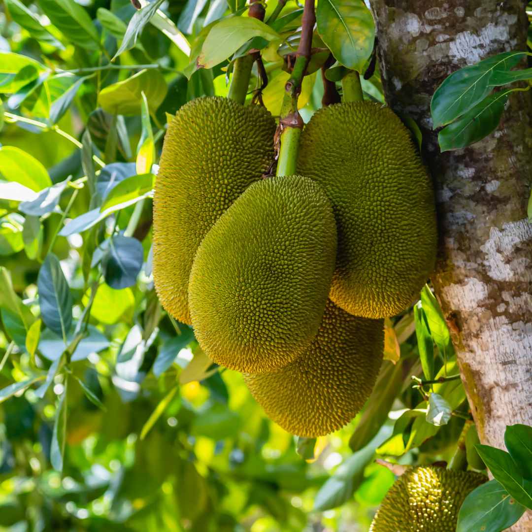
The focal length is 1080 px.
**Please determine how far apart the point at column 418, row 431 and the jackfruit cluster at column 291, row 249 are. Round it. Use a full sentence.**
The jackfruit cluster at column 291, row 249 lies at a distance from the point at column 418, row 431 of about 57 cm.

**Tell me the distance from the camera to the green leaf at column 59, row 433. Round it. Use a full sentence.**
In this image, the depth of the green leaf at column 59, row 433 is roughly 194 cm.

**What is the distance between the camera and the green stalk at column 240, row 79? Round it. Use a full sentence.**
The distance from the camera to the green stalk at column 240, row 79 is 181 cm.

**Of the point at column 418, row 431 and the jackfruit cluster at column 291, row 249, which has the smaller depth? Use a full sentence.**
Measured from the camera, the closer of the point at column 418, row 431 and the jackfruit cluster at column 291, row 249 is the jackfruit cluster at column 291, row 249.

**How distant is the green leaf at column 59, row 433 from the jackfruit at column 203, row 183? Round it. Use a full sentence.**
A straight line from the jackfruit at column 203, row 183 to the green leaf at column 59, row 433 would be 56 cm long.

